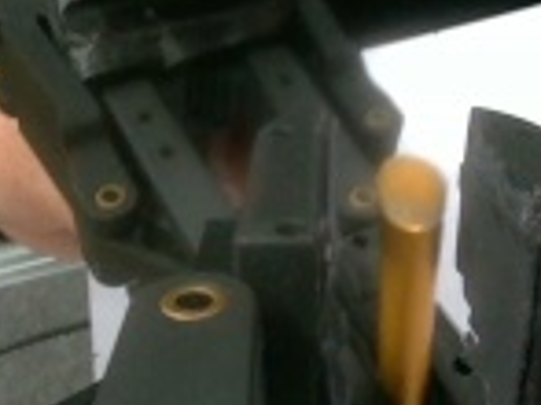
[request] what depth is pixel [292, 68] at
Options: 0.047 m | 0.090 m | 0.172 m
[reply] 0.172 m
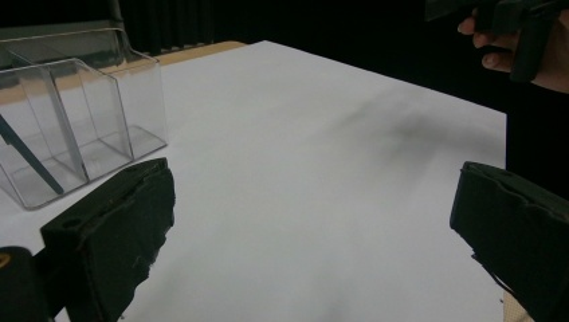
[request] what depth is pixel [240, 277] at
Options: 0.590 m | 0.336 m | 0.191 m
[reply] 0.191 m
